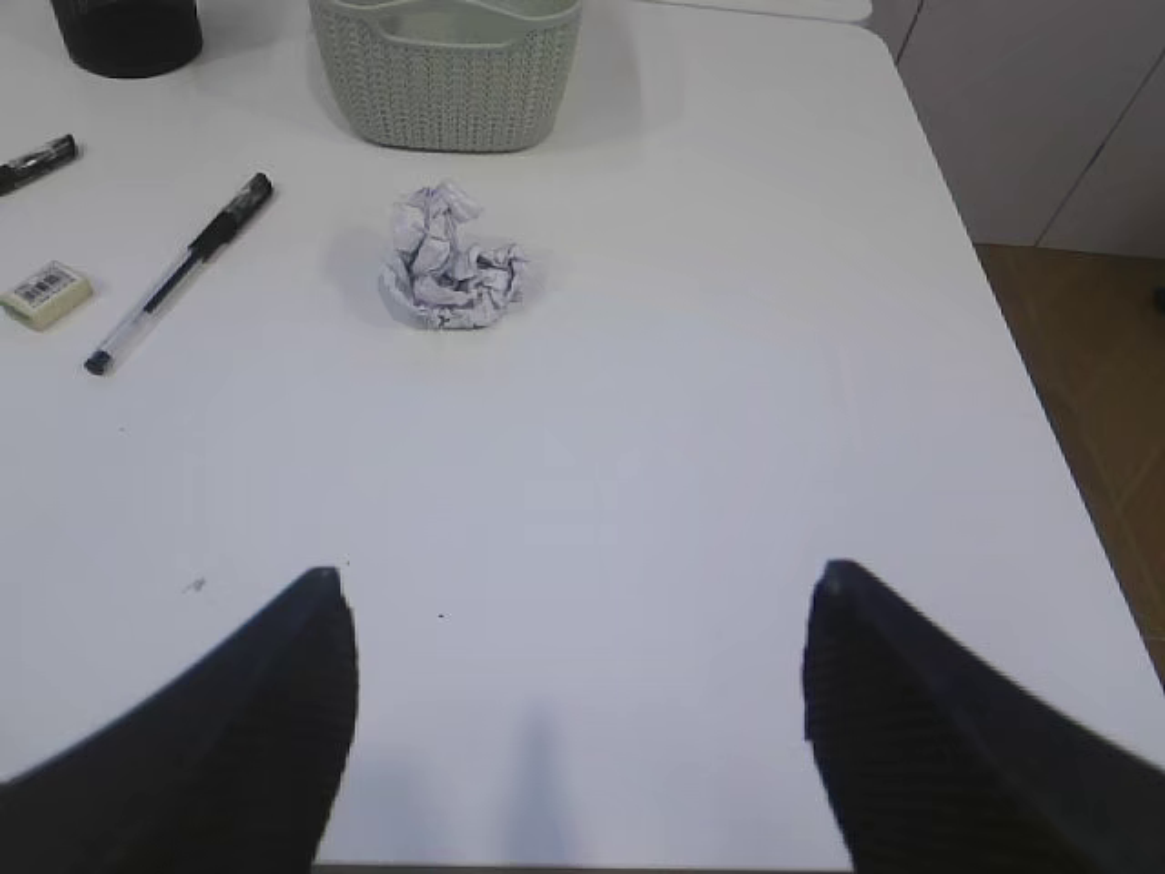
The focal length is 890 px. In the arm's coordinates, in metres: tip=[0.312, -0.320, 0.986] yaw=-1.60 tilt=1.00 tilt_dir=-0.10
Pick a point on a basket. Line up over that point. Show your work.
Basket: at (426, 73)
Spot straight below the gripper: (491, 825)
Offset right in the image ≈ -0.050 m
Offset up in the image ≈ 0.364 m
Image right, in the arm's axes = (cos(yaw), sin(yaw)) = (cos(-1.60), sin(-1.60)) = (-0.029, -1.000)
Image up, in the arm's axes = (-sin(yaw), cos(yaw)) = (1.000, -0.029)
Move = offset right * image right + offset up * image up = -0.050 * (-0.029, -1.000) + 0.364 * (1.000, -0.029) = (0.365, 0.039) m
Goal = tip + move = (0.312, -0.320) + (0.365, 0.039) = (0.677, -0.281) m
Length of the move = sqrt(0.365^2 + 0.039^2) = 0.367 m
Lined up to begin with (within 0.02 m)? 0.367 >= 0.02, so no
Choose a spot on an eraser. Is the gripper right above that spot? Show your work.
Eraser: at (55, 290)
Spot straight below the gripper: (491, 825)
Offset right in the image ≈ -0.211 m
Offset up in the image ≈ 0.231 m
Image right, in the arm's axes = (cos(yaw), sin(yaw)) = (cos(-1.60), sin(-1.60)) = (-0.029, -1.000)
Image up, in the arm's axes = (-sin(yaw), cos(yaw)) = (1.000, -0.029)
Move = offset right * image right + offset up * image up = -0.211 * (-0.029, -1.000) + 0.231 * (1.000, -0.029) = (0.237, 0.204) m
Goal = tip + move = (0.312, -0.320) + (0.237, 0.204) = (0.549, -0.116) m
Length of the move = sqrt(0.237^2 + 0.204^2) = 0.313 m
Lined up (within 0.02 m)? 0.313 >= 0.02, so no
